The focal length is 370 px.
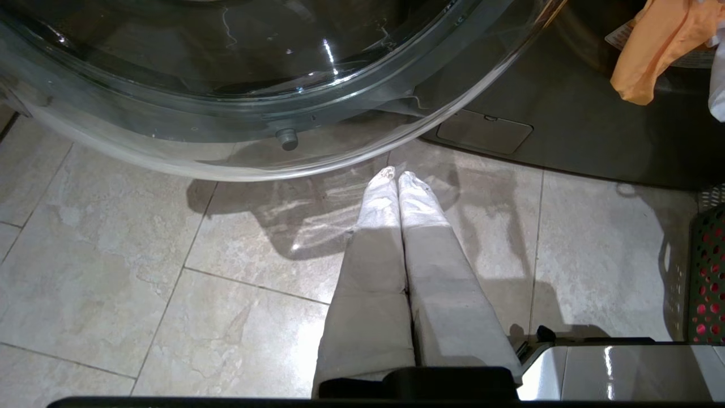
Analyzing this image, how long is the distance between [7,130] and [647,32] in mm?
1145

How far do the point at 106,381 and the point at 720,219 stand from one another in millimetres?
1150

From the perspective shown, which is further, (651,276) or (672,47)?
(651,276)

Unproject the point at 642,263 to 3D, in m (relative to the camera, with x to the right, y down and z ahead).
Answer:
(0.562, 0.110, 0.728)

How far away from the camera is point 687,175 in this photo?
2.377ft

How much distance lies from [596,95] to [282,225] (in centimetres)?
58.9

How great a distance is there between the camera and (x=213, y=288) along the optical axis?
0.685 meters

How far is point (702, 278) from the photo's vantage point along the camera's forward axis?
2.216 feet

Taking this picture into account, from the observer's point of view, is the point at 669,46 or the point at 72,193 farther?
the point at 72,193

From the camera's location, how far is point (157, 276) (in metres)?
0.688

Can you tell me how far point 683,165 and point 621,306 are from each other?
29.6cm

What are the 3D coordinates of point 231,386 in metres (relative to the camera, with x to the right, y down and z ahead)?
(-0.225, 0.307, 0.629)

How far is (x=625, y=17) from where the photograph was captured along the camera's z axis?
47.4 cm

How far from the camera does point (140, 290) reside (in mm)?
680

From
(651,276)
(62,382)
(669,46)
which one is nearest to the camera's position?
(669,46)

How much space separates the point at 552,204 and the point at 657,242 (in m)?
0.222

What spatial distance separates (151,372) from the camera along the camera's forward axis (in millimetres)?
636

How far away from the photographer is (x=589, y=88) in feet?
1.823

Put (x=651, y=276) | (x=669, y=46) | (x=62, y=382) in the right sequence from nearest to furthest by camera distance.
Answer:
(x=669, y=46), (x=62, y=382), (x=651, y=276)

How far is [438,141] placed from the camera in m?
0.790

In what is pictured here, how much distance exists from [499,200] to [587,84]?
28.5 cm

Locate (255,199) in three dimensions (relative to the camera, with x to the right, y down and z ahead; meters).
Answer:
(-0.218, -0.018, 0.748)

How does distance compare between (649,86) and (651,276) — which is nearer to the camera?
(649,86)
